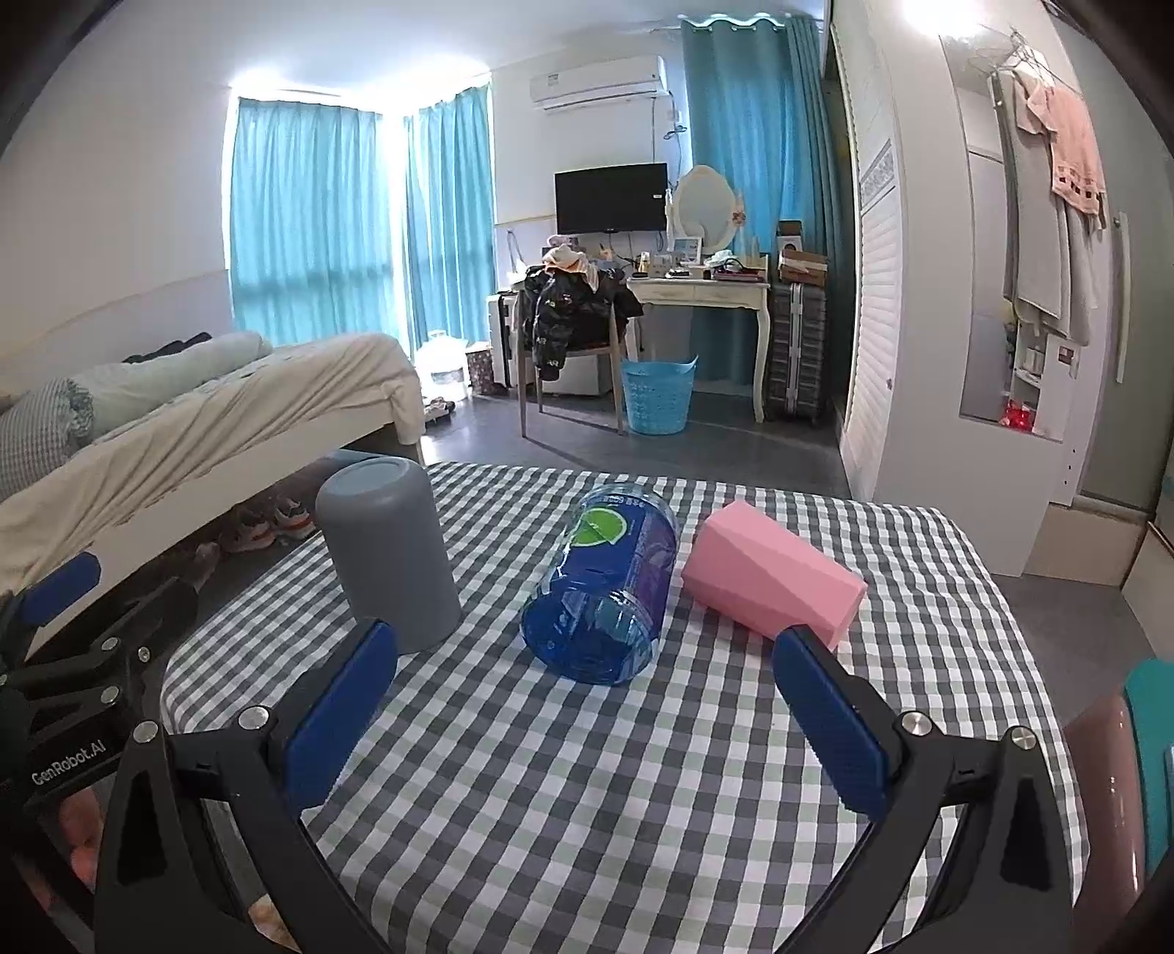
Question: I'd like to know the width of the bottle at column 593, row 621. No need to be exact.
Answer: About 2 inches.

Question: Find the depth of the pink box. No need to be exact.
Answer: About 9 inches.

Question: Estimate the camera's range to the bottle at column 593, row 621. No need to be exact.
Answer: About 8 inches.

